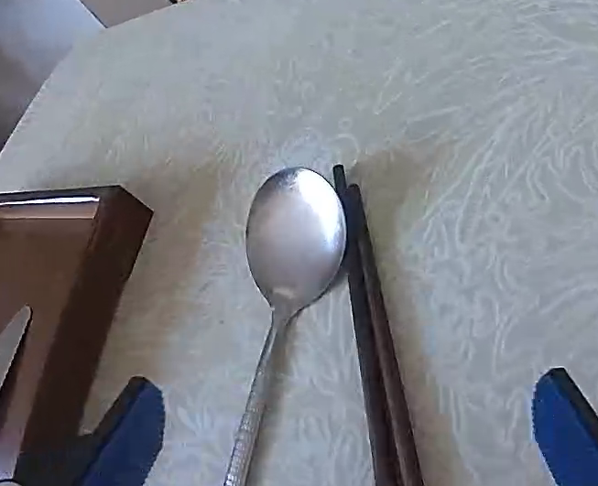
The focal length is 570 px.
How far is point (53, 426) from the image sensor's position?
238mm

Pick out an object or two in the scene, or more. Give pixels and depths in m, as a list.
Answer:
- pale patterned tabletop [532, 48]: 0.227 m

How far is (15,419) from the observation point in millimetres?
265

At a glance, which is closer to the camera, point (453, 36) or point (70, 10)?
point (453, 36)

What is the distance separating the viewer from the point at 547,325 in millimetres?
173

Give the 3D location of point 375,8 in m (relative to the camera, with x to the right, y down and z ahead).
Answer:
(0.040, -0.129, 0.289)

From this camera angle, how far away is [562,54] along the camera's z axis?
21.8cm

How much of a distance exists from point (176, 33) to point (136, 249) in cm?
18.0

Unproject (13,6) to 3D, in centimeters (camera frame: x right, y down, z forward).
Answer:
(-43.1, -34.2, 70.3)

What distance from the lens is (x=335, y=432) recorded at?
0.192 meters

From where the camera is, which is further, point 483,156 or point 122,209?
point 122,209

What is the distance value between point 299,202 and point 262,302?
0.046 m

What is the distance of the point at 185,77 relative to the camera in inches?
13.52

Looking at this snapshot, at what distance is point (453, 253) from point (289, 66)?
0.501 ft

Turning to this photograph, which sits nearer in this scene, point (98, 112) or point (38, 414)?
point (38, 414)

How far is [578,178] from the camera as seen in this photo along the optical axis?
0.190 metres

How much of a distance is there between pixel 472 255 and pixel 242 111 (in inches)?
6.23

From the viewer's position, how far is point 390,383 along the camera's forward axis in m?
0.186
